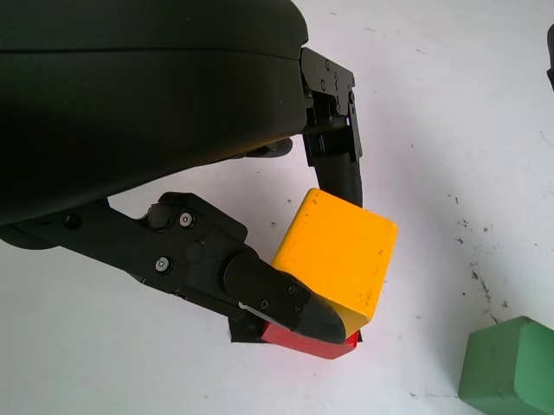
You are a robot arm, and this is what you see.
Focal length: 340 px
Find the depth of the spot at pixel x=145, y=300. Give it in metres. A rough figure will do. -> 0.23
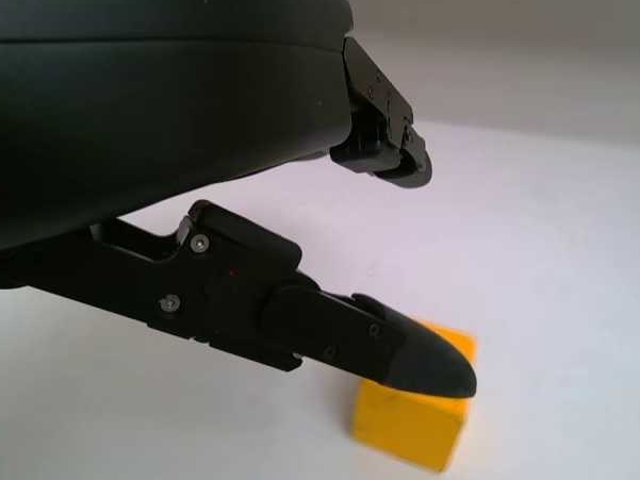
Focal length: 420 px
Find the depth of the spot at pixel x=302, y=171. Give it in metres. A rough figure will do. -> 0.41
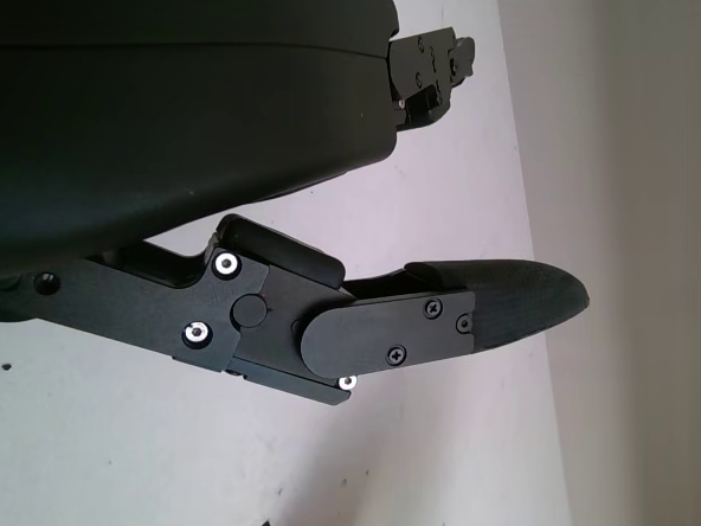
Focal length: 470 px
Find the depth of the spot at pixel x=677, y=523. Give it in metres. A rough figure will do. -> 0.57
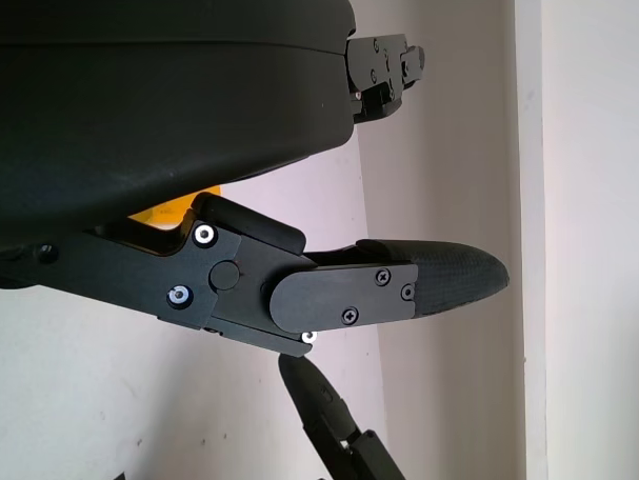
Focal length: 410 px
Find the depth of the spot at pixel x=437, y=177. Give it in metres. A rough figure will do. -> 0.55
